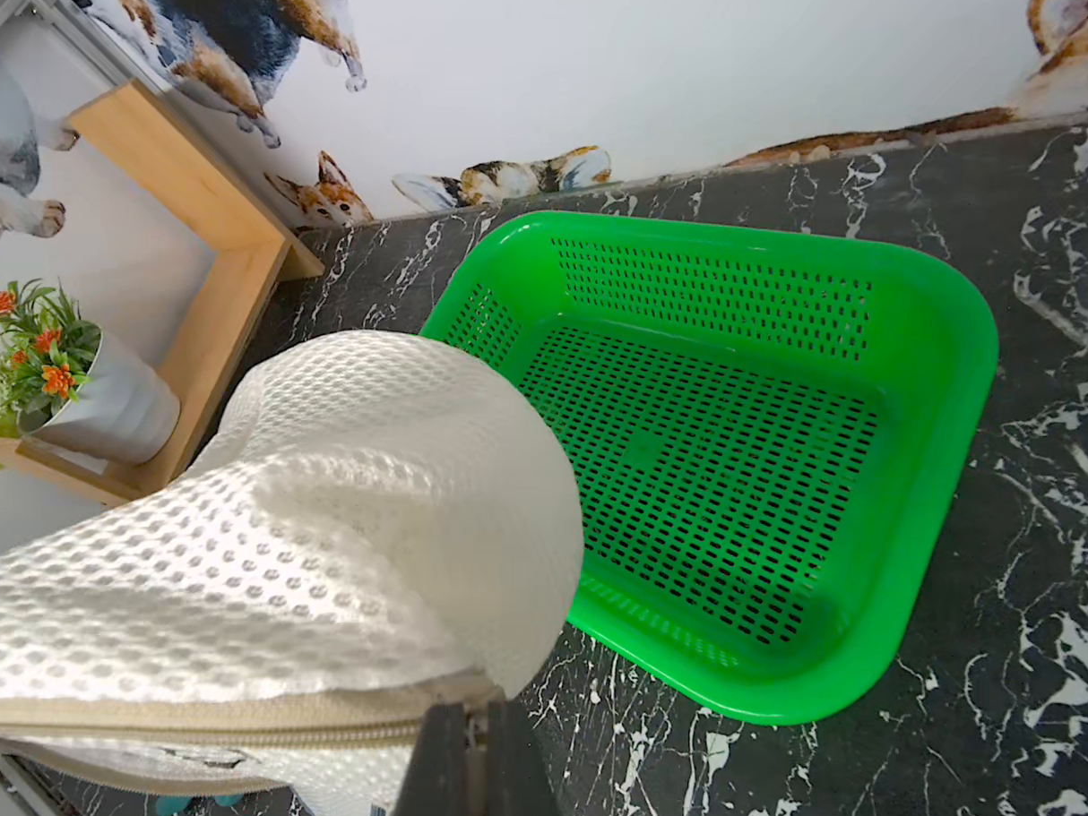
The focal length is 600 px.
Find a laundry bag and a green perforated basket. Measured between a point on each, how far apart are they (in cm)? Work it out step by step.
Laundry bag: pixel (224, 639), depth ~ 10.7 cm
Green perforated basket: pixel (755, 378), depth ~ 45.9 cm
Gap across the image ~ 26.3 cm
Depth gap = 45.9 - 10.7 = 35.2 cm
Straight-line distance = sqrt(gap across the image**2 + depth gap**2) = sqrt(26.3**2 + 35.2**2) = 43.9 cm
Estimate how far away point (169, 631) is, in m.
0.109
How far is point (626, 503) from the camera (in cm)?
46.4
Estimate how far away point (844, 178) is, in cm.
50.8
